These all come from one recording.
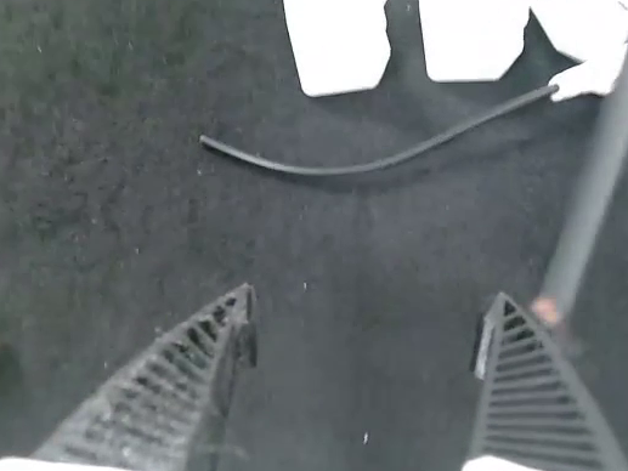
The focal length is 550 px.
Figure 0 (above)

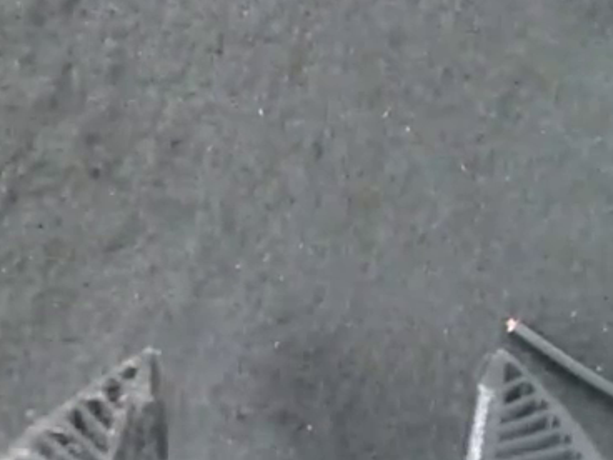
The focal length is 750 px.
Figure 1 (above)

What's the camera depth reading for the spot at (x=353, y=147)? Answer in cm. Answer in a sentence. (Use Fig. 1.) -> As far as I can tell, the spot at (x=353, y=147) is 16.5 centimetres from the camera.
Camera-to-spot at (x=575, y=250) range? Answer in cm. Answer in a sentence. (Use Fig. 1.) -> The spot at (x=575, y=250) is at a depth of 16.0 centimetres.
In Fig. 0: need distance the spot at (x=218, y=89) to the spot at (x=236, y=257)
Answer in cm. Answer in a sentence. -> The distance of the spot at (x=218, y=89) from the spot at (x=236, y=257) is about 6.1 centimetres.
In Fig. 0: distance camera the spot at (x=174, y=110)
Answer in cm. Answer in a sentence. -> The range from the camera to the spot at (x=174, y=110) is 18.8 centimetres.
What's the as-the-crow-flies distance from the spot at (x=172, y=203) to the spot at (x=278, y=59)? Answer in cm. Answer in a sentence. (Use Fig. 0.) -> The segment joining the spot at (x=172, y=203) and the spot at (x=278, y=59) has a length of 6.5 centimetres.
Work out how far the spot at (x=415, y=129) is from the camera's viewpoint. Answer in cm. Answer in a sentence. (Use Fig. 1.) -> The spot at (x=415, y=129) lies at roughly 16.6 centimetres from the camera.
